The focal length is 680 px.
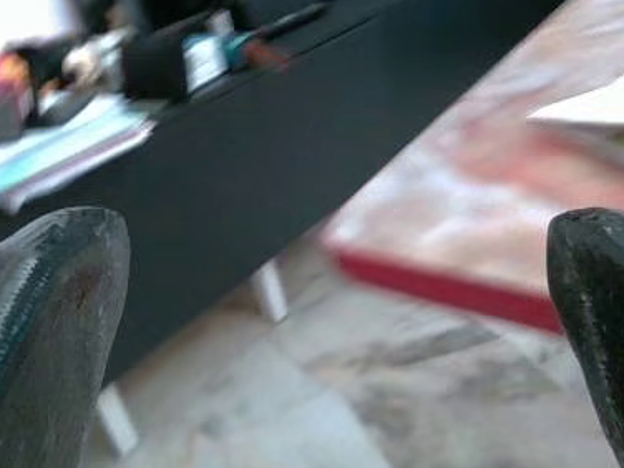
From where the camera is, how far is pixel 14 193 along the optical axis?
816mm

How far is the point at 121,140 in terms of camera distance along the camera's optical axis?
896 millimetres

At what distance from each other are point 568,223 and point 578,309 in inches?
0.49

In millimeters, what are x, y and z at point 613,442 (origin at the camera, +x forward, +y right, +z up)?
(88, 38, -26)

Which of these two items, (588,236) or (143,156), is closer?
(588,236)

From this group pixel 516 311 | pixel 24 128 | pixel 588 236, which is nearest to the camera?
pixel 588 236

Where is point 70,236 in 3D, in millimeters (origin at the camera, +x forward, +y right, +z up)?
(80, -29, 0)

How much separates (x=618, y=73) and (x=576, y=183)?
121 mm

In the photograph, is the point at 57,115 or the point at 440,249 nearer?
the point at 440,249

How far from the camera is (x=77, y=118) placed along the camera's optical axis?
902 mm

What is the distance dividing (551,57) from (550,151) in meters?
0.129

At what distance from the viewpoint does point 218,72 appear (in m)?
1.092

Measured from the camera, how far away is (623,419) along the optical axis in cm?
8.4

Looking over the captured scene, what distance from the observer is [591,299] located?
0.089 m

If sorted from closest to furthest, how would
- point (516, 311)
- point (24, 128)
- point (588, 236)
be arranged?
point (588, 236) < point (516, 311) < point (24, 128)

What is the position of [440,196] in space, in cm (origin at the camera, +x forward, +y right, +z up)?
(29.3, 5.5, 1.6)

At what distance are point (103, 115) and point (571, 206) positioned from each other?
760mm

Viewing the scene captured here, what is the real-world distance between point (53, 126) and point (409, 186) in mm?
705

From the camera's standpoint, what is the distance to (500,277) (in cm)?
24.2

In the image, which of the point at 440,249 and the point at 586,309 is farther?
the point at 440,249

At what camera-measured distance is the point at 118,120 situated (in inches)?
35.60

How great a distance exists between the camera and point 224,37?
3.648ft

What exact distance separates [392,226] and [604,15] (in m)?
0.283
